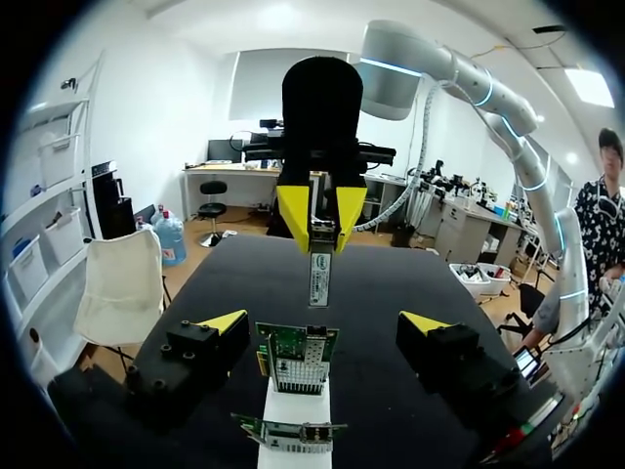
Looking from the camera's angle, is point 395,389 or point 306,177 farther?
point 395,389

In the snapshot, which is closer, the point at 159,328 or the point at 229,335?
the point at 229,335

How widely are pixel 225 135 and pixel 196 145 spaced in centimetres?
48.3

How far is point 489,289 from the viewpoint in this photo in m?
1.53

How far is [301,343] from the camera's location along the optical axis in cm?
15.1

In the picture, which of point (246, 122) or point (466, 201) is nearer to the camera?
point (466, 201)

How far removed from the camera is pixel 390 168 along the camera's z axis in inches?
107.45

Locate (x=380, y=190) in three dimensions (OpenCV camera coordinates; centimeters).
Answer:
(76.2, -64.1, 255.9)

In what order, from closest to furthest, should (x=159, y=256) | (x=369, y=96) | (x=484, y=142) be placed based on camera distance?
(x=369, y=96) → (x=159, y=256) → (x=484, y=142)

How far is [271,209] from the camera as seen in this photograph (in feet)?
9.70

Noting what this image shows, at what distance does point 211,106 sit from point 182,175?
1204 millimetres

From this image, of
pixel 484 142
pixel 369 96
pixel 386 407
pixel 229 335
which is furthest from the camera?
pixel 484 142

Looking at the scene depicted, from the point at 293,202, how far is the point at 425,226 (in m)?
2.50

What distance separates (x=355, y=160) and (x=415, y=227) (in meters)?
2.51

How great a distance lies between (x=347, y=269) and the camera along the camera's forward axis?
1.630ft

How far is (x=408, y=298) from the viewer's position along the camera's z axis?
41.1 cm

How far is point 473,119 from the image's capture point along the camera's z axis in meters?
2.17

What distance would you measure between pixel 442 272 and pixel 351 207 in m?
0.50

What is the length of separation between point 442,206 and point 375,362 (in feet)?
6.67

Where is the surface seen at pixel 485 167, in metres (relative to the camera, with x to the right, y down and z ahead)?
(2.592, -1.133, 2.337)

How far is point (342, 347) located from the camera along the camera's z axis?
0.29 meters

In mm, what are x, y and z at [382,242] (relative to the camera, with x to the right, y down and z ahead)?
(732, 44, 2426)

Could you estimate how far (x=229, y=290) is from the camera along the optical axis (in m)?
0.38
